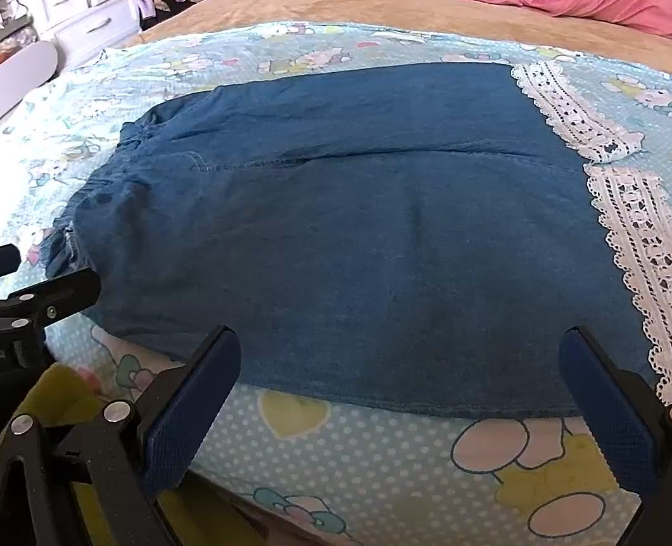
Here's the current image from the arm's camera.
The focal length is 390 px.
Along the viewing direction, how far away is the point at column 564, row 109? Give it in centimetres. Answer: Roughly 32.9 cm
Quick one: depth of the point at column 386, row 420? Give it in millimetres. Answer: Roughly 173 mm
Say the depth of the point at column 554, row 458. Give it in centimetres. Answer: Roughly 14.3 cm
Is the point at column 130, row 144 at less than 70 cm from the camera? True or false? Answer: True
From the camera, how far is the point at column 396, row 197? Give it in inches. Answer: Roughly 10.4 in
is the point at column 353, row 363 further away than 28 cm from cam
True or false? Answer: False
